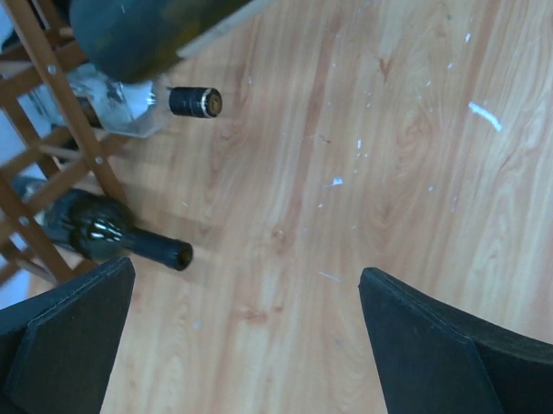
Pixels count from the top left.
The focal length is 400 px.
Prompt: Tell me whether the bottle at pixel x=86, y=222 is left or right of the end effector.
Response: It's left for the bottle at pixel x=86, y=222.

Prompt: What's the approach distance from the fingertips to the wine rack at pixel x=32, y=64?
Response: Close to 26.6 centimetres.

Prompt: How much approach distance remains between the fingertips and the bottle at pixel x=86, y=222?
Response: Around 18.5 centimetres to go.

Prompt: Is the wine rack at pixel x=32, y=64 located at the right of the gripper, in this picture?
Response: no

